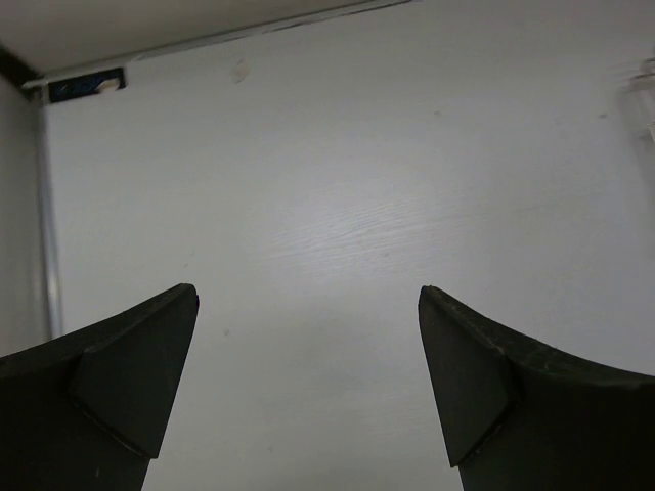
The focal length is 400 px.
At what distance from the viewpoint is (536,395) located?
0.219 ft

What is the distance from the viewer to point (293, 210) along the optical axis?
494 mm

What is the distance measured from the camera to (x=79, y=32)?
0.515 meters

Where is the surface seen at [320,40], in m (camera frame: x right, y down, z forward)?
(0.001, -0.280, 0.536)

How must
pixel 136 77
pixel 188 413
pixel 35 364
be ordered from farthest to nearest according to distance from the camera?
pixel 136 77, pixel 188 413, pixel 35 364

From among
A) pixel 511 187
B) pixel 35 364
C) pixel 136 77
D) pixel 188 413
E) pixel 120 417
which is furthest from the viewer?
pixel 136 77

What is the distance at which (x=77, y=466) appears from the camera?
0.080 metres

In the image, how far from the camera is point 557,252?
0.471m

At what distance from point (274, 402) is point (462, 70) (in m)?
0.475

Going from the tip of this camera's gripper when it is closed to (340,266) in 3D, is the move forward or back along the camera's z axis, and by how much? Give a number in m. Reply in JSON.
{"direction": "forward", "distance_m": 0.329}

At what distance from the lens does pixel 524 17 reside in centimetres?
53.0

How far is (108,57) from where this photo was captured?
55.4 cm

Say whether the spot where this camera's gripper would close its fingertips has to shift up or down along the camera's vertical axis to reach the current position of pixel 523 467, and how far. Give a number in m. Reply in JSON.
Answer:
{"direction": "down", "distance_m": 0.024}

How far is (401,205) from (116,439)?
434 mm

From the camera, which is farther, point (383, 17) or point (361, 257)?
point (383, 17)

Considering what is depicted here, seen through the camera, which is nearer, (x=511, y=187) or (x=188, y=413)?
(x=188, y=413)

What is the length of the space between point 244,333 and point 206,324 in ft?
0.153

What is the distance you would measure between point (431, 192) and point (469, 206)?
0.157 feet

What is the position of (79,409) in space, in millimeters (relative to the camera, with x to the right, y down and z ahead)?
(-48, 32, 80)

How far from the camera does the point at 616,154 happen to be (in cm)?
49.0

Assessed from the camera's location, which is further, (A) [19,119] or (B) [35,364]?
(A) [19,119]

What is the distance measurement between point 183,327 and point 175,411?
37.4 cm

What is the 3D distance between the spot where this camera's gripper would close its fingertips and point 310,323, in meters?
0.326

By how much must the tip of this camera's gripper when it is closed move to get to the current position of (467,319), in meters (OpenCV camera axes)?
(0.044, 0.002, -0.045)

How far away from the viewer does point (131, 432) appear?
100 mm

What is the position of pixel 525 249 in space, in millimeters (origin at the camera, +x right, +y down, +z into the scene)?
(244, 0, 473)

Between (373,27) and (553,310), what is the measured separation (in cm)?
42.6
